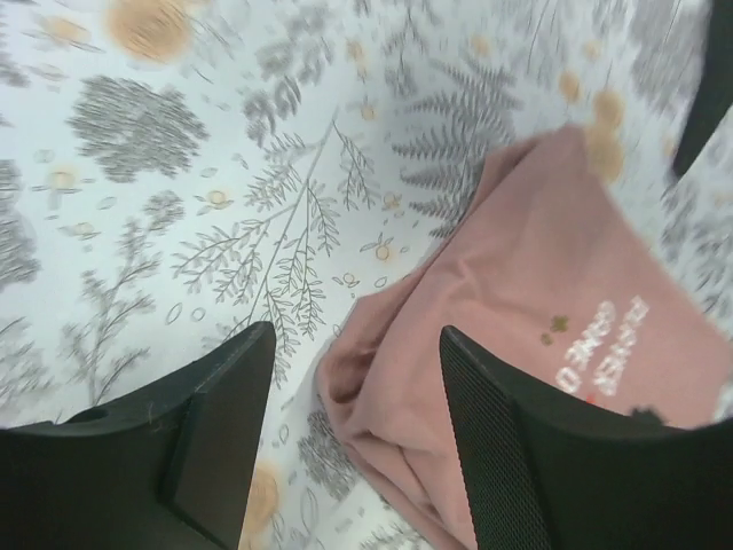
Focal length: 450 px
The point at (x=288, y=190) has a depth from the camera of 250 millimeters.
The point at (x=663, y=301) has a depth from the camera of 306 millimeters.
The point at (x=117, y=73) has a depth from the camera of 229 millimeters.
